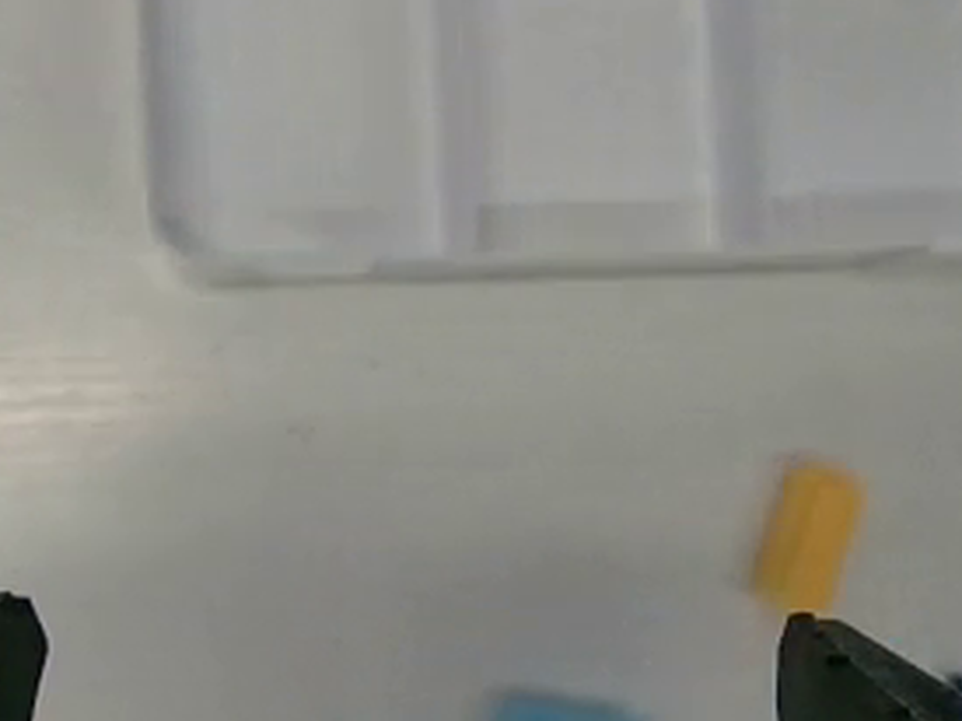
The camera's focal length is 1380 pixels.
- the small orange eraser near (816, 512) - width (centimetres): 2.4
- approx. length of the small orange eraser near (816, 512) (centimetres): 4.4
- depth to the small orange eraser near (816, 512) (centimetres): 38.8
